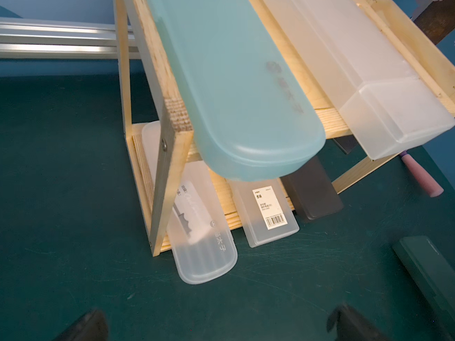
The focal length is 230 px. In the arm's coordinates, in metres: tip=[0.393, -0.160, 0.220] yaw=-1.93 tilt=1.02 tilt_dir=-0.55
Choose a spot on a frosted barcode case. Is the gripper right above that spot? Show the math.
Frosted barcode case: pixel (263, 208)
Spot straight below the gripper: (169, 315)
Error right in the image: about 0.104 m
Error up in the image: about 0.113 m
Image right, in the arm's axes = (cos(yaw), sin(yaw)) = (cos(-1.93), sin(-1.93)) = (-0.352, -0.936)
Image up, in the arm's axes = (-sin(yaw), cos(yaw)) = (0.936, -0.352)
Move = error right * image right + error up * image up = 0.104 * (-0.352, -0.936) + 0.113 * (0.936, -0.352) = (0.069, -0.137) m
Target = tip + move = (0.393, -0.160) + (0.069, -0.137) = (0.462, -0.297) m
Length of the move = sqrt(0.069^2 + (-0.137)^2) = 0.153 m
Lined up (within 0.02 m)? 0.153 >= 0.02, so no
